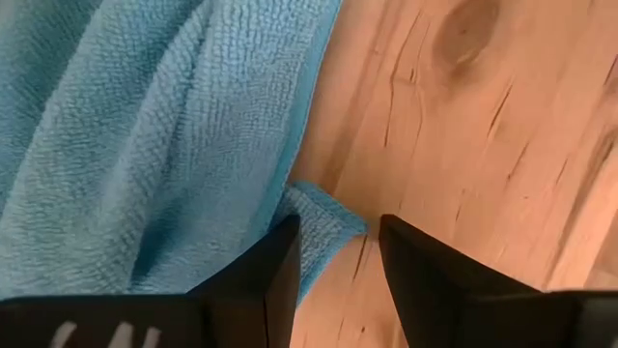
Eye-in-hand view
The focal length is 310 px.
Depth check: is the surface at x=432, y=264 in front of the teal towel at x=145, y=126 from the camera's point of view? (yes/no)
yes
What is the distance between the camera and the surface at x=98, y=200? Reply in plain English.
The depth is 10.2 cm.
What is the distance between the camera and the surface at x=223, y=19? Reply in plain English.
9.7 cm, roughly.
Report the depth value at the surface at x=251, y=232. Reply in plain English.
Roughly 10.5 cm from the viewpoint.
